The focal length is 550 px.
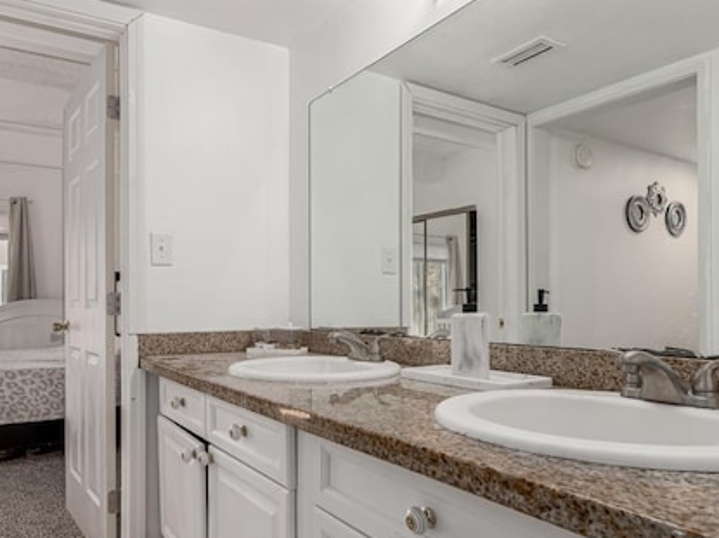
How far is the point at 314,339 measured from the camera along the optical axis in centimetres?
210

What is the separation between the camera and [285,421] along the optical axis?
40.4 inches

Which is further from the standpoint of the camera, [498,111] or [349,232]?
[349,232]

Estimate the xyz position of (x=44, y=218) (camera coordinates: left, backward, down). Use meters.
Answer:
(2.92, -4.74, -0.47)

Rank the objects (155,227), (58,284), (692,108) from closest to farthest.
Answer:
1. (692,108)
2. (155,227)
3. (58,284)

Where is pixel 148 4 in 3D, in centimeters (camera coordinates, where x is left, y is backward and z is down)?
(75, -190, -94)

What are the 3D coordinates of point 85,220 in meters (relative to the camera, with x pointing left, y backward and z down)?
(1.12, -2.10, -0.20)

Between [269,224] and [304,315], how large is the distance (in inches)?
15.9

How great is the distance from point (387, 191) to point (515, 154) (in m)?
0.53

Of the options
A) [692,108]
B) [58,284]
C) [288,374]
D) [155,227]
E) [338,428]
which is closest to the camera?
[338,428]

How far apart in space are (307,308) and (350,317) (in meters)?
0.23

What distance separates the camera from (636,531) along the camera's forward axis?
1.69ft

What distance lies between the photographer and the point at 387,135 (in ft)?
6.10

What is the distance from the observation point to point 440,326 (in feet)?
5.40

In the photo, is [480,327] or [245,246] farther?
[245,246]

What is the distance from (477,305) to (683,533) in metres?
1.05

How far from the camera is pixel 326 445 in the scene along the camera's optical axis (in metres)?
0.99

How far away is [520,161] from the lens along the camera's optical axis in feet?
4.71

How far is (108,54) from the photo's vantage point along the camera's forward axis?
196 centimetres

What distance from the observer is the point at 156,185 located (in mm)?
1909

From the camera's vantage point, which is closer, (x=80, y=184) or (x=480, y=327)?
(x=480, y=327)

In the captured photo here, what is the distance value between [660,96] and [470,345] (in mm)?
625

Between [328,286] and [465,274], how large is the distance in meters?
0.65
